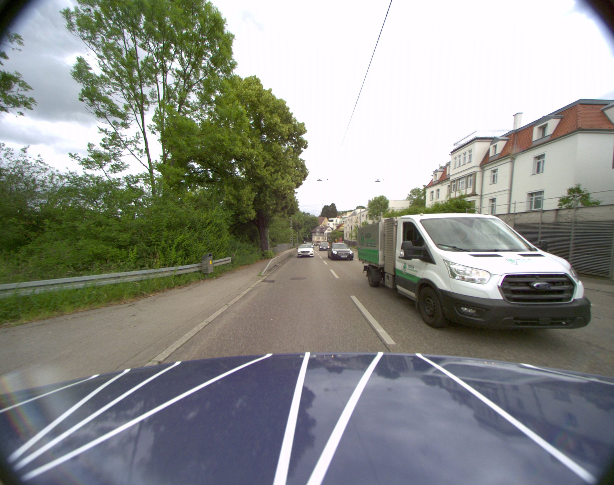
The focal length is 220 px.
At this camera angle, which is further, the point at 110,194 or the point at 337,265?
the point at 337,265

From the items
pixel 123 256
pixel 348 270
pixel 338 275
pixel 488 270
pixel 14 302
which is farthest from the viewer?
pixel 348 270

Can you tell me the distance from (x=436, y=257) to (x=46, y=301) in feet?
29.5

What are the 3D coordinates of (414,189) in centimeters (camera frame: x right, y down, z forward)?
(3638, -1900, 7348)

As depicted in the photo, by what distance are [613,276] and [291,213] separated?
2017 cm

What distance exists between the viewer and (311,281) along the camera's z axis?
30.4 ft

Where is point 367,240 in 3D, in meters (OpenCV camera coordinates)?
(2.00, -0.16, 7.23)

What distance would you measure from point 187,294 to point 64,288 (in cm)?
282

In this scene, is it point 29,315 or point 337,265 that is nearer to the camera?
point 29,315

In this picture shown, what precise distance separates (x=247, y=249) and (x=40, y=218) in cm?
1087

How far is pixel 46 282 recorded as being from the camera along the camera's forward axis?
572cm

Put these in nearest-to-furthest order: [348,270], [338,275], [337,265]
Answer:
[338,275] < [348,270] < [337,265]

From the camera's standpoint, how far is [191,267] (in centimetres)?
885

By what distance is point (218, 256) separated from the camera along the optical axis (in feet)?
38.2

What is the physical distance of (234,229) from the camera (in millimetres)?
19143

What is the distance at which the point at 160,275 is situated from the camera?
743cm

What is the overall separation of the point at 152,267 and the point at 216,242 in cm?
424

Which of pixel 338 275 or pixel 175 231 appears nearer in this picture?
pixel 175 231

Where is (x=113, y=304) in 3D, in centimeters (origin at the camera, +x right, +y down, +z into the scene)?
(-536, 163, 593)

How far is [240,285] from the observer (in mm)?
8675

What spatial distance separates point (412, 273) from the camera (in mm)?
4528

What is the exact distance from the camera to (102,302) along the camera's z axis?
5.76 metres

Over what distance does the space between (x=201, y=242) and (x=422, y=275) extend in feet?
30.2
